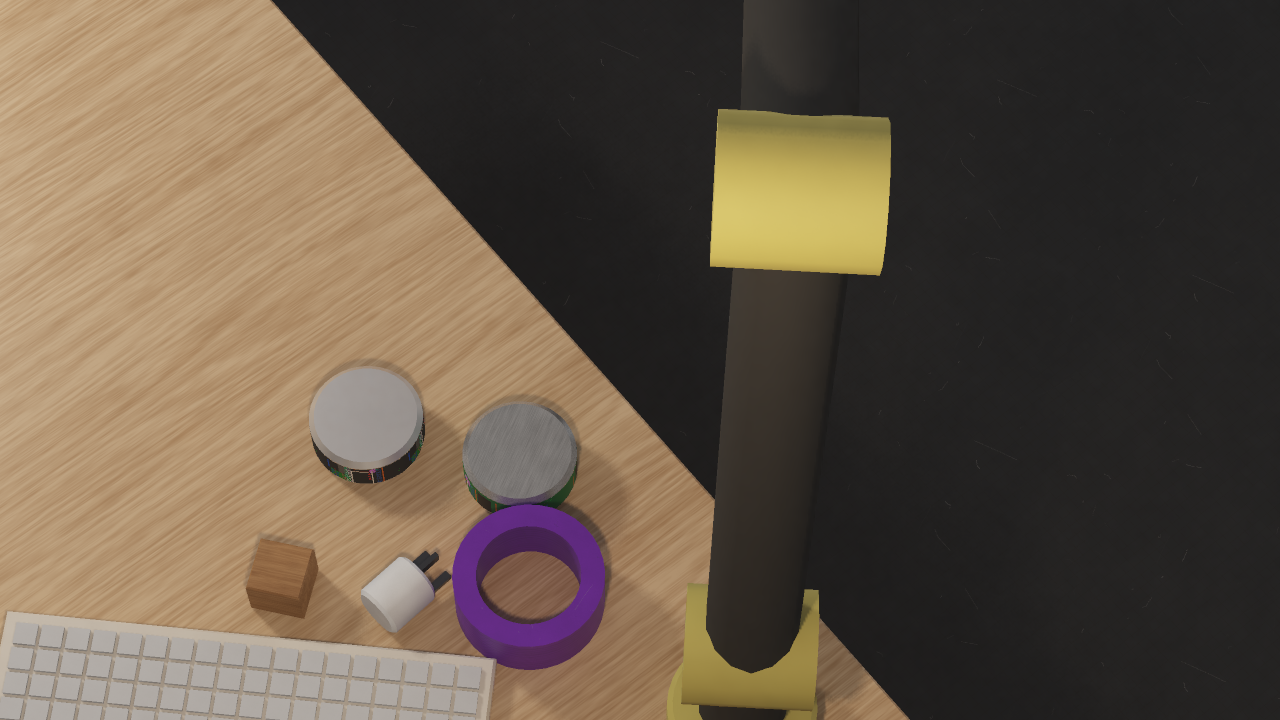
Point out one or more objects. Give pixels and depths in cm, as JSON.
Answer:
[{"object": "block", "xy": [282, 578], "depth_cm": 213.7}, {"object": "plug", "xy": [402, 591], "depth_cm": 213.4}]

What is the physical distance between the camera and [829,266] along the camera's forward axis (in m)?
1.526

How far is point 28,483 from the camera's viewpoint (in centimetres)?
221.1

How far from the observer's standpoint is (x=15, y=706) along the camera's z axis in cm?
211.7

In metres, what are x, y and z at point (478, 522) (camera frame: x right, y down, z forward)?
(-0.117, 0.118, 2.149)

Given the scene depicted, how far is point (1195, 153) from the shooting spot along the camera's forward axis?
3.245 metres

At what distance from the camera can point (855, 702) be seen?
7.030 feet

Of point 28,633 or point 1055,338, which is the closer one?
point 28,633

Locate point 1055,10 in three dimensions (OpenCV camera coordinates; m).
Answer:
(0.466, -0.392, 3.324)

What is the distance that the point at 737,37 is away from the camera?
10.840ft

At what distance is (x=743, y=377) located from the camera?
5.437ft

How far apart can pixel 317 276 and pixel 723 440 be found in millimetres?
634

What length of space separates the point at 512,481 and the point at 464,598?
10.3 centimetres

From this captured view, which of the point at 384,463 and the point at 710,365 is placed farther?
the point at 710,365

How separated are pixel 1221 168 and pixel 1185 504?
406 millimetres

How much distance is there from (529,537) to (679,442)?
0.927 m

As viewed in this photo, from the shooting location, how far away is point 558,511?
7.067 ft

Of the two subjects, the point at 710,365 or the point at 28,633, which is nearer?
the point at 28,633
